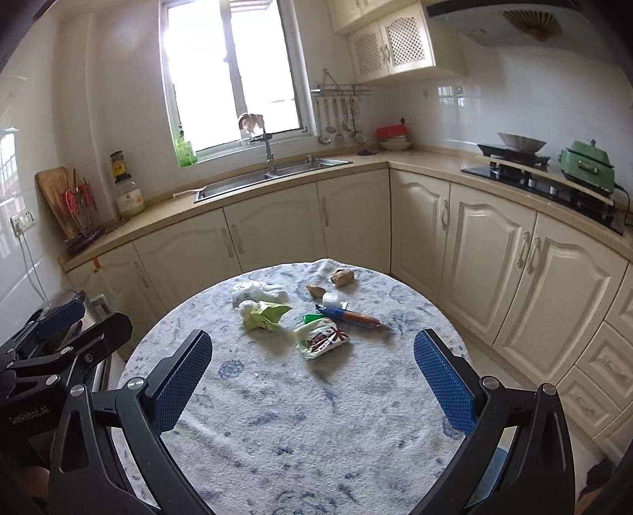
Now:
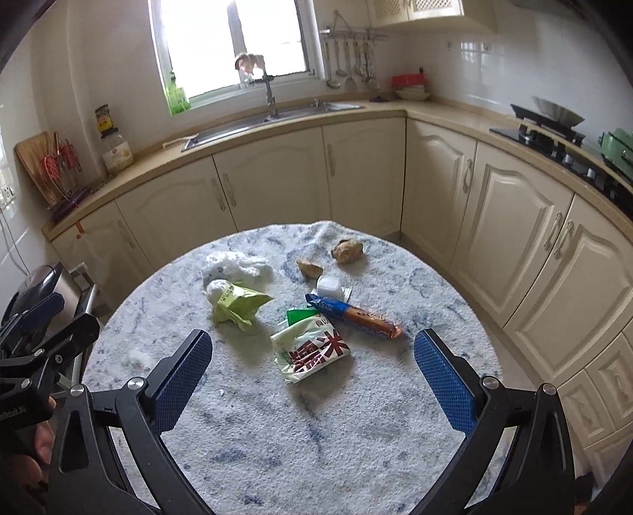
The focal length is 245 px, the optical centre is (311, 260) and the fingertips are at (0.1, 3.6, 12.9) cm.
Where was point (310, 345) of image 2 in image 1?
[321, 335]
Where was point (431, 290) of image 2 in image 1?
[406, 298]
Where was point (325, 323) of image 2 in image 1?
[330, 322]
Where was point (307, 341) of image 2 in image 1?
[319, 333]
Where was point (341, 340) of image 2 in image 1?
[342, 332]
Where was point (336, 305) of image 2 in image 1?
[337, 310]
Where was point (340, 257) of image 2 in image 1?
[338, 281]
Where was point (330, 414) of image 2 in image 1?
[338, 380]
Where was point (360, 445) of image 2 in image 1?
[363, 398]
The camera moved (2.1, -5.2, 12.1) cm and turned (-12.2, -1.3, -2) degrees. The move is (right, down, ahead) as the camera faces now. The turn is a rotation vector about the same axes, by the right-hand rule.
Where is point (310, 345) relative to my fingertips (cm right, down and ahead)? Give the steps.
Same point in image 1: (321, 335)
Lens distortion: small
Without the rotation = (321, 335) rotated by (12.2, 1.3, 2) degrees = (324, 281)
Disparity in y = 281 - 345 = -64 px
Pixels from centre = 281 - 260 = 21 px
Depth = (focal length * move down - pixels from centre * move ahead) / disparity = (245 * (-5.2) - 21 * 12.1) / (-64) = (-1274 - 254.1) / (-64) = -1528.1 / (-64) = 23.9 cm
Right of the camera ≈ -0.1 cm
Down from the camera ≈ 8.6 cm
Offset = (right, down, depth) - fingertips = (-0.1, 8.6, 23.9) - (0.1, 3.6, 12.9) = (-0.2, 5.0, 11.0) cm
Would the fingertips close on that exact spot? no
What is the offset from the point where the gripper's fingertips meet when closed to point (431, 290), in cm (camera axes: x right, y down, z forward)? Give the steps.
Same point in image 1: (406, 298)
Lens distortion: small
Without the rotation = (406, 298) rotated by (12.2, 1.3, 2) degrees = (411, 249)
Disparity in y = 249 - 290 = -41 px
Pixels from centre = 249 - 260 = -11 px
Depth = (focal length * move down - pixels from centre * move ahead) / disparity = (245 * (-5.2) - (-11) * 12.1) / (-41) = (-1274 - (-133.1)) / (-41) = -1140.9 / (-41) = 27.8 cm
Right of the camera ≈ 15.0 cm
Down from the camera ≈ 3.8 cm
Offset = (right, down, depth) - fingertips = (15.0, 3.8, 27.8) - (0.1, 3.6, 12.9) = (14.9, 0.2, 14.9) cm
Would the fingertips close on that exact spot? no
